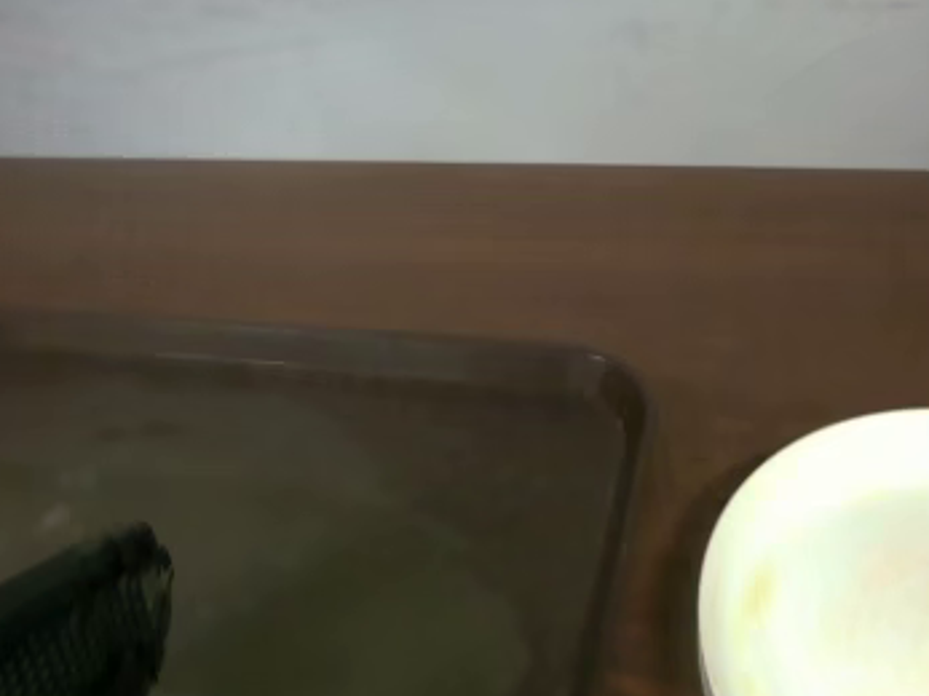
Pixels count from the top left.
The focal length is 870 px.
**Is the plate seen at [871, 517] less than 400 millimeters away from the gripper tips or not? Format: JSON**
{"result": true}

